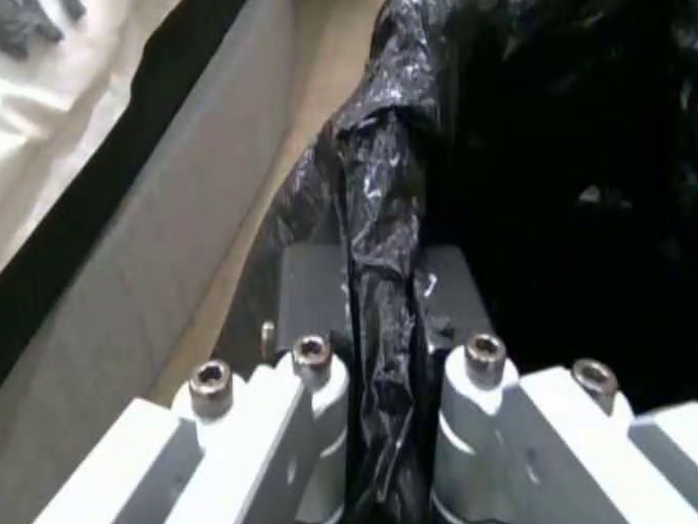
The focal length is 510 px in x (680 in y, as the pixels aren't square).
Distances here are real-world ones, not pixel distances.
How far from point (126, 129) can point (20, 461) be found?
277 mm

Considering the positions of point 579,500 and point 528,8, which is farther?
point 528,8

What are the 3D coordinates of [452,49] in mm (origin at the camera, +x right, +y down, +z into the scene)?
(29, -45, 142)

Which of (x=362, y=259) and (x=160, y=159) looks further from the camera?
(x=160, y=159)

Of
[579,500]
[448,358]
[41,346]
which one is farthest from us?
[41,346]

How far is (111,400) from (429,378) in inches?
21.68

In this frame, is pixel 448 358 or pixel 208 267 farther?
pixel 208 267

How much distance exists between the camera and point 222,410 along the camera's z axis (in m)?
0.091

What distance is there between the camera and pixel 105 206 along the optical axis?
525mm

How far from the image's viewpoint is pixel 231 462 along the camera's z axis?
0.077 m

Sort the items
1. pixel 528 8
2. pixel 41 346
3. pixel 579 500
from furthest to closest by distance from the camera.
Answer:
pixel 41 346
pixel 528 8
pixel 579 500

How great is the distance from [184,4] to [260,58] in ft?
0.650

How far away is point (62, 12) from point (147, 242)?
0.240m

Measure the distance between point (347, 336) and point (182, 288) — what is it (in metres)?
0.601

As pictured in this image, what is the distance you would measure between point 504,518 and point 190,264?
62.5 centimetres

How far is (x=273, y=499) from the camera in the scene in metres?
0.080

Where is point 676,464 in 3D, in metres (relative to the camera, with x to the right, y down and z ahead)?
(0.051, 0.024, 0.082)

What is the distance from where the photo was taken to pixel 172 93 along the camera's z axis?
654 mm

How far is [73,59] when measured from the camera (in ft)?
1.332

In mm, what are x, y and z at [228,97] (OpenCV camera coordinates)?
(-182, -186, 743)

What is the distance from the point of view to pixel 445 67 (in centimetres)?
14.0

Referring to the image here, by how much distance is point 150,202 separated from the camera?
58.7 cm

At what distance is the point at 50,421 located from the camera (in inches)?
19.01
